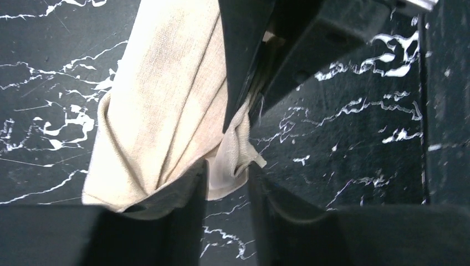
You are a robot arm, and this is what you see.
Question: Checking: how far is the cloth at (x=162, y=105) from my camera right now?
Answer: 19.1 centimetres

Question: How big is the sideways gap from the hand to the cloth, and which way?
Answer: 5.2 centimetres left

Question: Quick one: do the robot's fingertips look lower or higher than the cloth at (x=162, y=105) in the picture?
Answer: lower

